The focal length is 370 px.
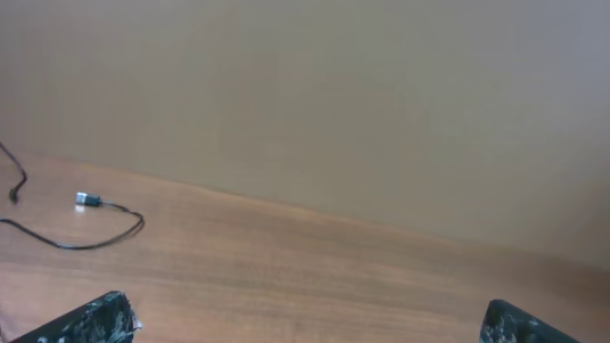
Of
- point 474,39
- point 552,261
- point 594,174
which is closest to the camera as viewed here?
point 474,39

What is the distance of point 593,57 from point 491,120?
0.610 feet

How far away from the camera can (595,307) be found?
0.606 m

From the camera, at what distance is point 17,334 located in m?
0.304

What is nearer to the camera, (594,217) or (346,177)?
(346,177)

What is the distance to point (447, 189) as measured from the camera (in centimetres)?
67.0

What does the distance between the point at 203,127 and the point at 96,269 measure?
0.912ft

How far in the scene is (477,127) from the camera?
630 millimetres

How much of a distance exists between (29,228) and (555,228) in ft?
2.862

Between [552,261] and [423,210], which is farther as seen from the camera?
[552,261]

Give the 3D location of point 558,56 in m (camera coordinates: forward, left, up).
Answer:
(0.592, -0.411, 0.187)

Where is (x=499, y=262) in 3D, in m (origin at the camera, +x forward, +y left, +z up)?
(0.666, -0.359, -0.168)

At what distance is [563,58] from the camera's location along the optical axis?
1.948 ft

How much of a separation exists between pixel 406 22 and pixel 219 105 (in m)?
0.315

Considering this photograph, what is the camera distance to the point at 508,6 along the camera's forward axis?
0.559 meters

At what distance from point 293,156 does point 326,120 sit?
3.26 inches

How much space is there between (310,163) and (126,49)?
0.329 metres

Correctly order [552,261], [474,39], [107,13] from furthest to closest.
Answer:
[552,261] → [474,39] → [107,13]

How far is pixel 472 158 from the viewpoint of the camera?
0.651 metres

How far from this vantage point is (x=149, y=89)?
575mm

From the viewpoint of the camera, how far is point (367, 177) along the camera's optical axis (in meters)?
0.652

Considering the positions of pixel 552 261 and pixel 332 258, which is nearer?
pixel 332 258

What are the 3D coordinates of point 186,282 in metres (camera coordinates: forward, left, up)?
(0.412, 0.133, -0.124)
